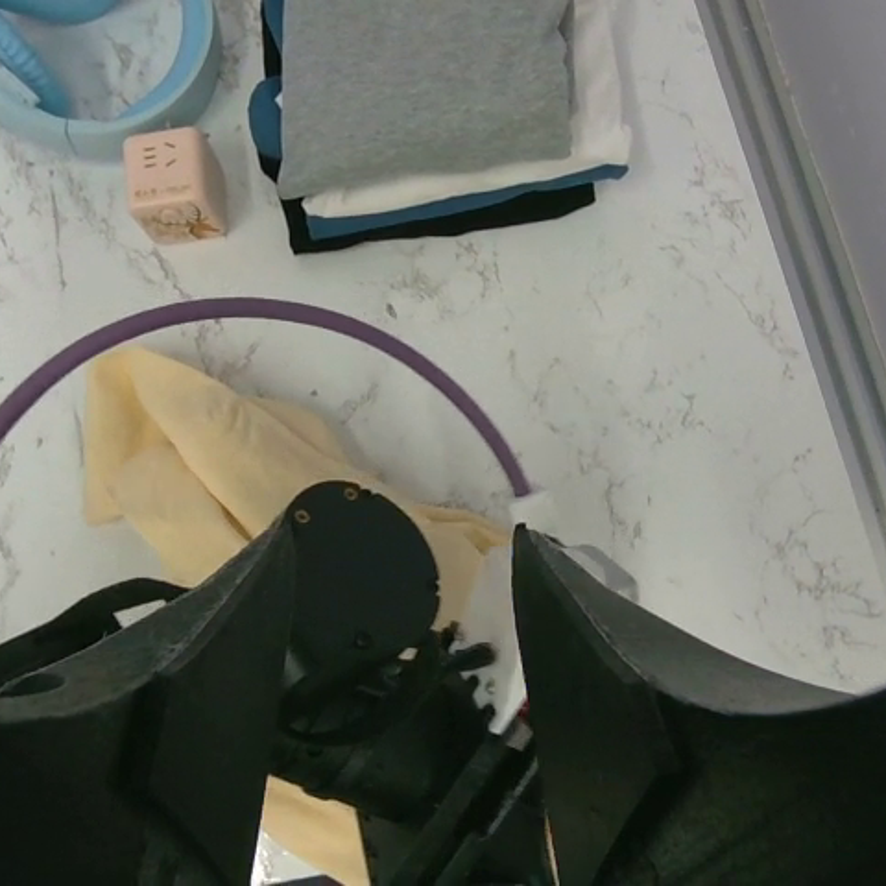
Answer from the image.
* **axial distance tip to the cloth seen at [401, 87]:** 36 centimeters.
